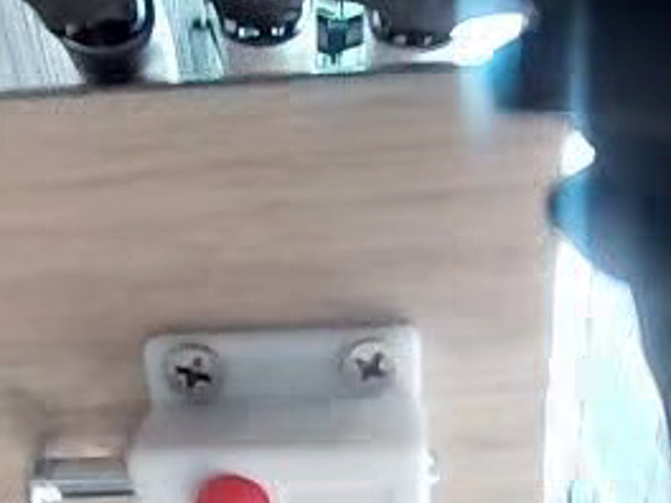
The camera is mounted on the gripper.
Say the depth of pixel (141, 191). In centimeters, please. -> roughly 10.9 centimeters
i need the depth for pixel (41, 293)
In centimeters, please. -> roughly 11.4 centimeters
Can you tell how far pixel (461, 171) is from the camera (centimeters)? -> roughly 10.9 centimeters
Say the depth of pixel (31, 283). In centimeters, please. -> roughly 11.3 centimeters
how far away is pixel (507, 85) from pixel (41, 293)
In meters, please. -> roughly 0.071 meters
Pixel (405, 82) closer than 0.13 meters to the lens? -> yes
